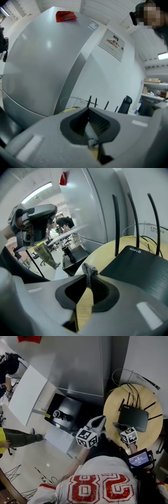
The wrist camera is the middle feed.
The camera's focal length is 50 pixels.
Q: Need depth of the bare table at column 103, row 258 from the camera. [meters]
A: Roughly 0.192 m.
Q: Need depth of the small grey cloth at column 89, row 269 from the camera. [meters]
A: Roughly 0.105 m.
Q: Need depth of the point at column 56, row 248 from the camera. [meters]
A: Roughly 2.845 m.
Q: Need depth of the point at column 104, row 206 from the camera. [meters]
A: Roughly 0.220 m.
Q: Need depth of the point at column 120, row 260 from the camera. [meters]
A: Roughly 0.108 m.
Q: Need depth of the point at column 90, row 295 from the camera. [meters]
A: Roughly 0.108 m.
